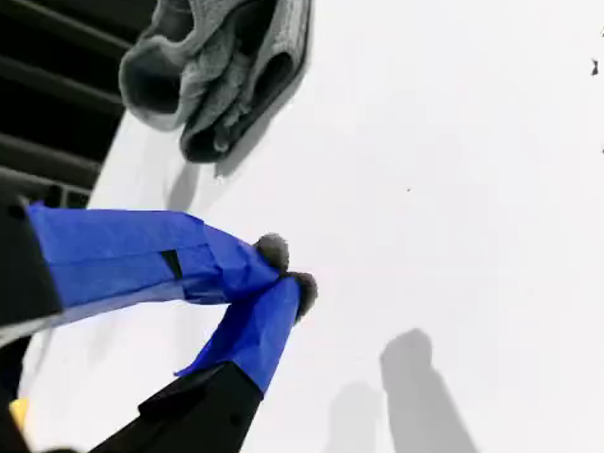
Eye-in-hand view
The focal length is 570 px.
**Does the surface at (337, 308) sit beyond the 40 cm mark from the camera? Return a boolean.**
False

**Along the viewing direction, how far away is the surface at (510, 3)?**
Somewhere near 15.0 cm.

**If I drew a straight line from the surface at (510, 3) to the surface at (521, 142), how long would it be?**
Roughly 4.2 cm.

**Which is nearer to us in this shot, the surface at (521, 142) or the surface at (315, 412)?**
Closer: the surface at (521, 142)

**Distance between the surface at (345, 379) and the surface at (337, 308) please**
Straight line: 2.4 cm.

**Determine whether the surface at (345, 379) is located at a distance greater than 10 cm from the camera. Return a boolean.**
True

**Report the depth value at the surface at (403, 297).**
Estimated at 15.9 cm.

